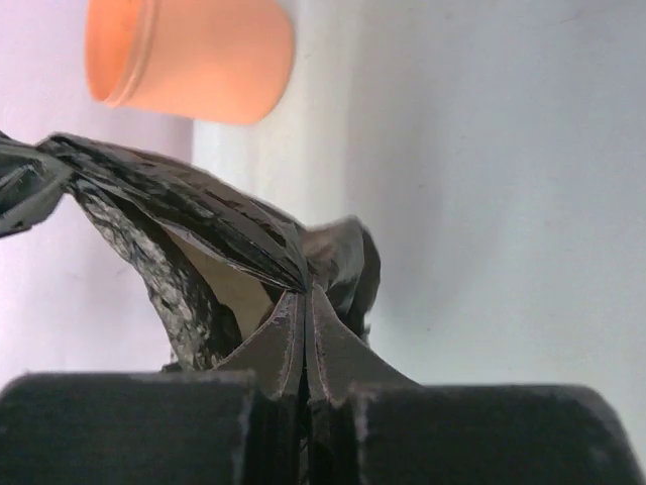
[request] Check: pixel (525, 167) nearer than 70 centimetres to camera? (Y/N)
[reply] Y
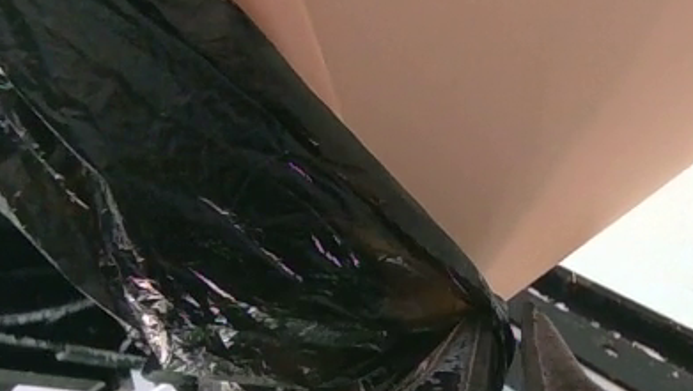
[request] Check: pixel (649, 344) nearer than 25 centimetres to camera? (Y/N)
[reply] N
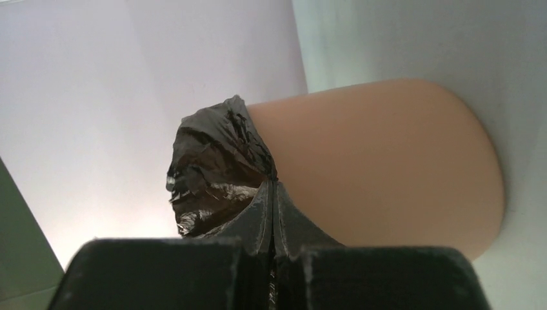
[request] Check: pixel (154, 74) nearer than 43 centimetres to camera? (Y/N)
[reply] N
